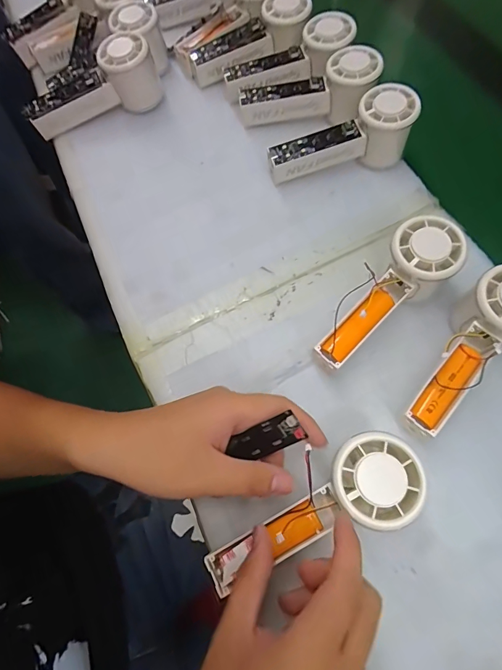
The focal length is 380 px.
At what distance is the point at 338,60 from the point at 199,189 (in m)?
0.200

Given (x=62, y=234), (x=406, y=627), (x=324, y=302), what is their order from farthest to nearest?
(x=62, y=234) > (x=324, y=302) > (x=406, y=627)

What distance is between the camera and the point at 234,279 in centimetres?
37.1

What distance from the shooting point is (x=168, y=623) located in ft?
1.285

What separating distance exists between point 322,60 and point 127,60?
0.214 meters

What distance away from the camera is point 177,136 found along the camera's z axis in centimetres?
43.8

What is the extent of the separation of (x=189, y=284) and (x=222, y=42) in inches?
12.02

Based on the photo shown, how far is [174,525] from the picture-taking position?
0.443 meters

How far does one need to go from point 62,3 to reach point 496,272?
1.917 ft

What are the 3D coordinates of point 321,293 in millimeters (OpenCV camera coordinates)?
(66, -39, 356)

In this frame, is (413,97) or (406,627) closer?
(406,627)

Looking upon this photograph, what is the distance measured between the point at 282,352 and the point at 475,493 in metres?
0.181

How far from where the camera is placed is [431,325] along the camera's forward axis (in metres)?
0.337

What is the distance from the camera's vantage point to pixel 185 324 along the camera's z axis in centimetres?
34.9

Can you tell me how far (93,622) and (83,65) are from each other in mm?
593

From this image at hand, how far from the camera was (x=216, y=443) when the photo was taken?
24.1cm

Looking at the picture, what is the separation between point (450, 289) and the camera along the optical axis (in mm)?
345

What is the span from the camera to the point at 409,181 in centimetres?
40.5

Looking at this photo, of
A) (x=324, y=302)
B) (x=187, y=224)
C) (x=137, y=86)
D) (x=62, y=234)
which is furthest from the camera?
(x=62, y=234)

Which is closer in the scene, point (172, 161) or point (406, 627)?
point (406, 627)

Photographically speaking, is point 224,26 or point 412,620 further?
point 224,26

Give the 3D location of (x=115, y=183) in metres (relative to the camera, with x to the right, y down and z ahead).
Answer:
(-0.148, -0.165, 0.418)

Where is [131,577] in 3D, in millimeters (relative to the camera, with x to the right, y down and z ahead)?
(-127, 258, 409)
